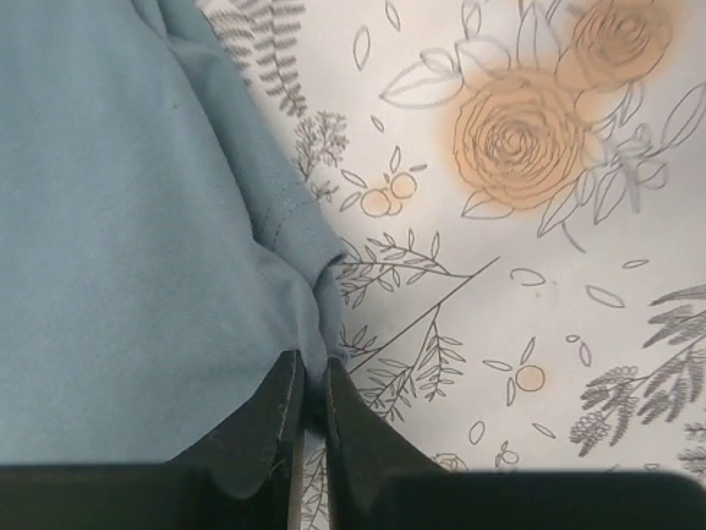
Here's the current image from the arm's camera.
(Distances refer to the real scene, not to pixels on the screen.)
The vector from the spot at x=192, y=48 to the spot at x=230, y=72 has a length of 0.6 inches.
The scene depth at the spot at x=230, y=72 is 7.3 inches.
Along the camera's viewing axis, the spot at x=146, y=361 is 6.9 inches out.
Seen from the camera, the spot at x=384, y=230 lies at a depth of 7.5 inches.
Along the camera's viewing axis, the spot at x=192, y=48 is 7.2 inches out.
